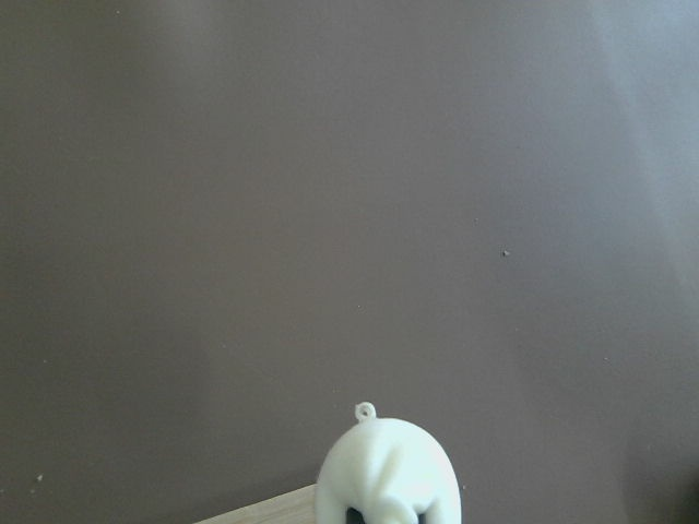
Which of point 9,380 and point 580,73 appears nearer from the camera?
point 9,380

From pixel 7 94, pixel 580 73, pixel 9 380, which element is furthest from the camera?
pixel 580 73

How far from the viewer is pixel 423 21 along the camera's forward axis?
34.9cm

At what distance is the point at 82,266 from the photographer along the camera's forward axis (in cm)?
25.4

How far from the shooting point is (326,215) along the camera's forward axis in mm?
298

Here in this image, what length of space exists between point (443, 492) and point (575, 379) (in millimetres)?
215

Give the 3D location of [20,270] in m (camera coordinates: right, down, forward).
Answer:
(-0.160, 0.003, 0.245)

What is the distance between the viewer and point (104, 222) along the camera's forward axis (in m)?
0.261

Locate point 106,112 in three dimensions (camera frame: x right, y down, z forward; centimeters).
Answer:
(-13.1, -8.2, 27.3)

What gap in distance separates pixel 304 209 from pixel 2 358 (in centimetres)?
16.6

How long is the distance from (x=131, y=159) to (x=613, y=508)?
35.1cm

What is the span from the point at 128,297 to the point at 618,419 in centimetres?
30.7

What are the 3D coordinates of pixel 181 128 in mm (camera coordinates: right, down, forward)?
(-94, -76, 283)

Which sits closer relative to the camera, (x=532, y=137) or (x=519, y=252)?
(x=519, y=252)

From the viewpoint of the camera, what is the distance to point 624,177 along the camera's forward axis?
1.225 ft

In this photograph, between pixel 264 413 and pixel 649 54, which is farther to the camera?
pixel 649 54

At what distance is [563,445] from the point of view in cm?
31.2

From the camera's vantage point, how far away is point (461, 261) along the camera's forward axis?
0.319 m

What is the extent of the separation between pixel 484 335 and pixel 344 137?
15.0 centimetres

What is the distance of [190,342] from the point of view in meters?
0.261

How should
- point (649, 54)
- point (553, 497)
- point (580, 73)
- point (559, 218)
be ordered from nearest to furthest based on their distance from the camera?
point (553, 497) → point (559, 218) → point (580, 73) → point (649, 54)

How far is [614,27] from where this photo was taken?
40.5 cm

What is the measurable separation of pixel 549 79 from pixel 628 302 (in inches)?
6.73
